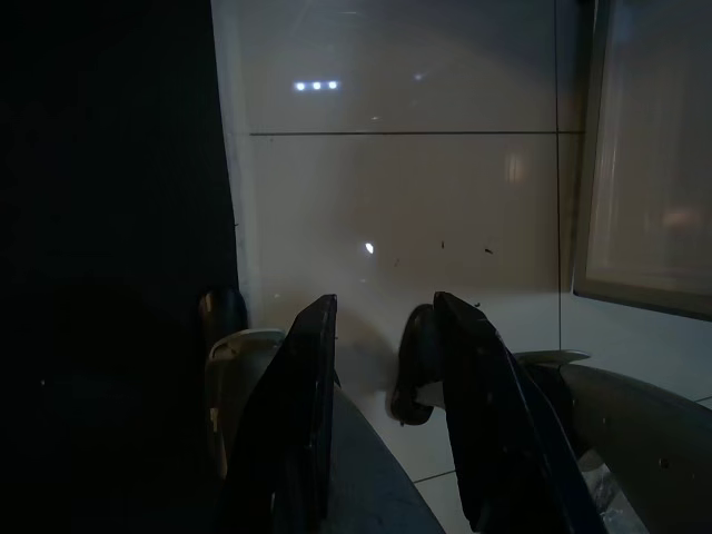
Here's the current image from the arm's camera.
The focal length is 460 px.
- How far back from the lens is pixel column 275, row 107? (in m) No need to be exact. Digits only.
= 0.65
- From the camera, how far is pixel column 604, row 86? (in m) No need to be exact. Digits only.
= 0.80
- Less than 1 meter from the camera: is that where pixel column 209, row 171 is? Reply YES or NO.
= YES
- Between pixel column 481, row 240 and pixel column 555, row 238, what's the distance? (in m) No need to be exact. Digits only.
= 0.17
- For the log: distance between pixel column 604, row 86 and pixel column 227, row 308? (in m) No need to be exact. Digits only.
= 0.74
